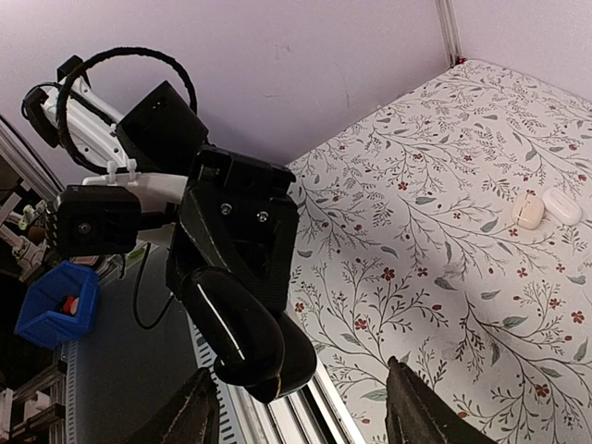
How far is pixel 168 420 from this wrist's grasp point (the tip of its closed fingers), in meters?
0.046

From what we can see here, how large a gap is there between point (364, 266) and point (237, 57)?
465mm

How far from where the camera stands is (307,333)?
0.395 meters

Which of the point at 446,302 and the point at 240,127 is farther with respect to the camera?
the point at 240,127

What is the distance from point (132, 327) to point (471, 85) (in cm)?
88.3

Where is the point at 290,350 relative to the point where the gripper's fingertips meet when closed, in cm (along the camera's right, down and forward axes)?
(-0.4, -0.7, 1.2)

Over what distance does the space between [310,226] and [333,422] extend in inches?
12.08

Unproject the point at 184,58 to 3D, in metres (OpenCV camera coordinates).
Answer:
(-0.217, -0.311, 0.528)

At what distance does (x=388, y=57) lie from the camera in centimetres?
68.3

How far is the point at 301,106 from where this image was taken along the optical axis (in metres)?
0.681

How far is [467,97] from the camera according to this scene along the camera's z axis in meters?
0.577

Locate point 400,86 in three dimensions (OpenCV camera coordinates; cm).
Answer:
(27.1, -34.9, 74.4)

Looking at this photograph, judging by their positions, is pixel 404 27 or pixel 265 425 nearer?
pixel 265 425

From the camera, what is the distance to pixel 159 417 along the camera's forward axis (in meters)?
0.062

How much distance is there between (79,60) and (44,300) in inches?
25.97

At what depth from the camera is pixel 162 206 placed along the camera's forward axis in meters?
0.181

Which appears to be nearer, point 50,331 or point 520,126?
point 520,126

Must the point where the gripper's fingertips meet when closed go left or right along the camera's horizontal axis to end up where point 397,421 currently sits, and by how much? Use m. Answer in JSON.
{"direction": "right", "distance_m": 0.031}

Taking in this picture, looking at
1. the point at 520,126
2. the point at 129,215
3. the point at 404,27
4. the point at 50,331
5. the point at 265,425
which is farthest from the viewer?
the point at 404,27

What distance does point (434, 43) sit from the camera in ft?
2.300

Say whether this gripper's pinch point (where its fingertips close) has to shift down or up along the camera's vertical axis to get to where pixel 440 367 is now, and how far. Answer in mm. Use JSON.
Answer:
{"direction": "down", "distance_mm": 109}

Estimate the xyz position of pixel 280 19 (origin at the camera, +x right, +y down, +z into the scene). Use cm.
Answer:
(-3.3, -40.5, 54.9)

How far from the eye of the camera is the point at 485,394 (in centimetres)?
25.4

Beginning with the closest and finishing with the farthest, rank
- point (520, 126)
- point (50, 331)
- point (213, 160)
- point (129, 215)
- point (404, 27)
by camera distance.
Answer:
1. point (129, 215)
2. point (213, 160)
3. point (520, 126)
4. point (50, 331)
5. point (404, 27)

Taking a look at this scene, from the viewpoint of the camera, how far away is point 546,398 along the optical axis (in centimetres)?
21.7

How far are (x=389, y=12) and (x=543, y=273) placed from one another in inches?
25.29

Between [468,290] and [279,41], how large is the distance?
1.862ft
